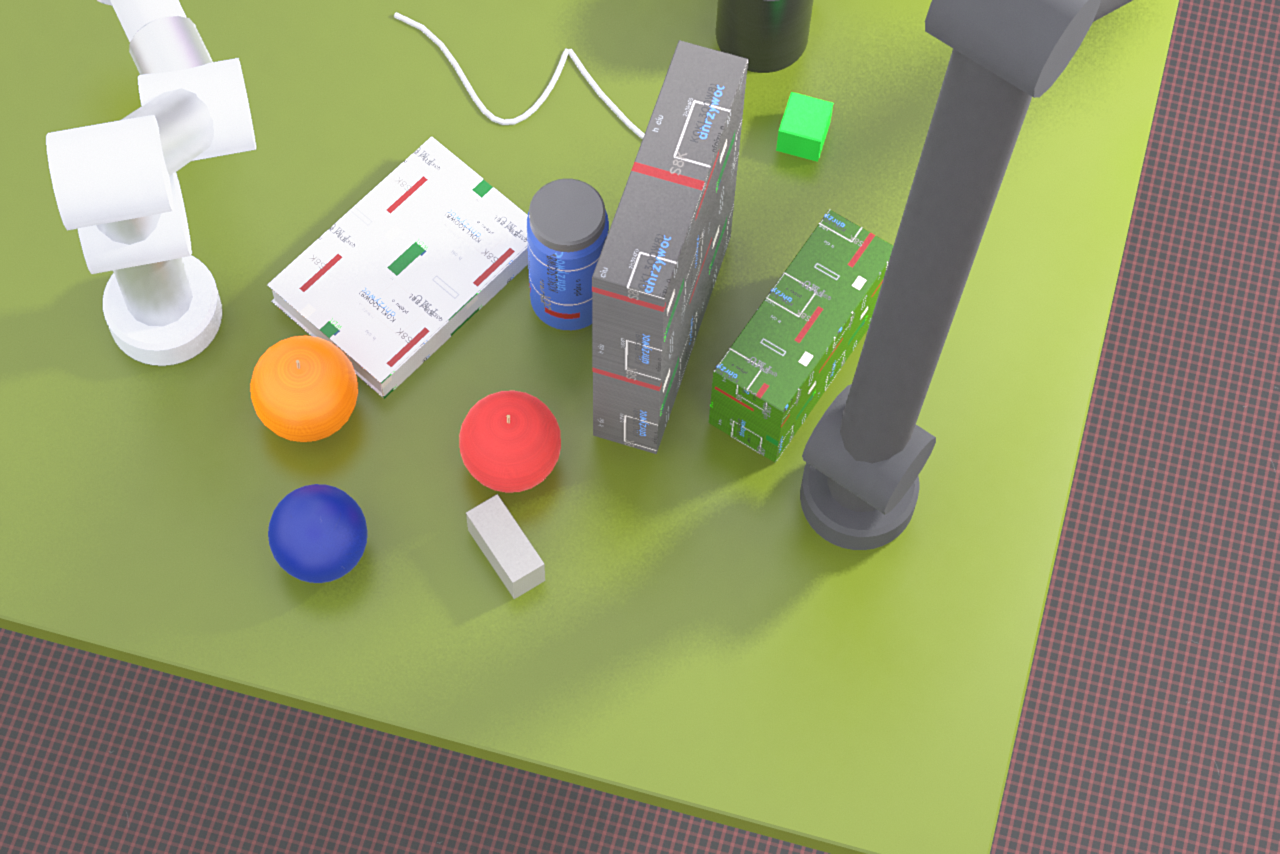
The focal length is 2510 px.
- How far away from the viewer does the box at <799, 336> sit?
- 1.90 meters
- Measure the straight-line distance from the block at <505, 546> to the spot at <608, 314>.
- 0.22 meters
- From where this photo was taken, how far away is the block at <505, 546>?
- 1.89 meters
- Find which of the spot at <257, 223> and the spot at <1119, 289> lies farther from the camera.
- the spot at <1119, 289>
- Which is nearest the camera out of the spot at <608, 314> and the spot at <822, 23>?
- the spot at <608, 314>
